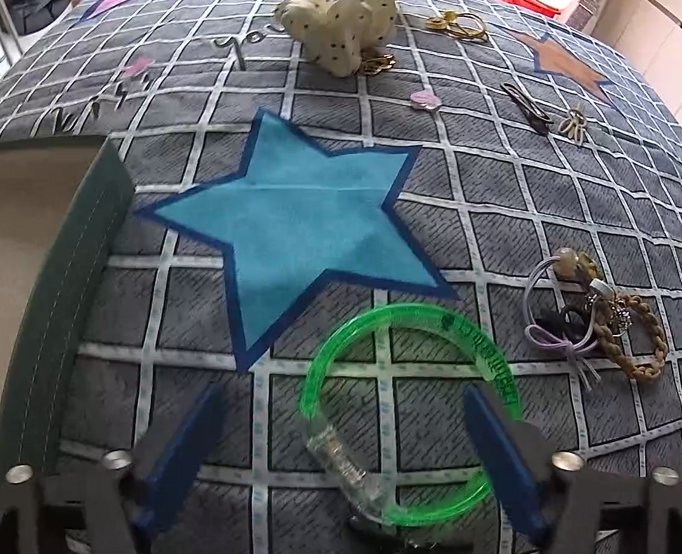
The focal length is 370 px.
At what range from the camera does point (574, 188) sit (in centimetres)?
18.8

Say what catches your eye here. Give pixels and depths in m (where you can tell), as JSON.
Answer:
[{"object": "dotted scrunchie", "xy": [338, 23], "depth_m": 0.180}, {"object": "small pink heart", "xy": [424, 99], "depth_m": 0.204}, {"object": "green bangle", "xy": [408, 417]}, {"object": "bed", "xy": [459, 211], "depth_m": 0.167}, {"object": "braided bracelet", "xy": [635, 332]}]

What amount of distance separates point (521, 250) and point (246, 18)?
269mm

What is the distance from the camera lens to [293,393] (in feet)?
0.400

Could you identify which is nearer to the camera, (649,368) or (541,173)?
(649,368)

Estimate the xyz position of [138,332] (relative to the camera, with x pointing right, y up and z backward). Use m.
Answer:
(-0.076, -0.021, -0.124)

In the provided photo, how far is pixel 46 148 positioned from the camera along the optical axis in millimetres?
123

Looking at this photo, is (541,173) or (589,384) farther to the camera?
(541,173)

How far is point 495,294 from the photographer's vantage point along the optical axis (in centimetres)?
14.8

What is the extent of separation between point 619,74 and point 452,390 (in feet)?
1.573

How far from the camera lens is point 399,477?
112 mm

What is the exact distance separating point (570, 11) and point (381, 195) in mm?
2051

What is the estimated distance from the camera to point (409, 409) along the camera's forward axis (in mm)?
123

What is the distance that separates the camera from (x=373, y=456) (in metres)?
0.114

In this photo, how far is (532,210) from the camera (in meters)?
0.174

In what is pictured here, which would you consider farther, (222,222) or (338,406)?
(222,222)

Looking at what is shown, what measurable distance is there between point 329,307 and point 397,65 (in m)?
0.183

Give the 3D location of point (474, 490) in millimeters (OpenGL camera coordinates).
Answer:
(46, -73, -107)
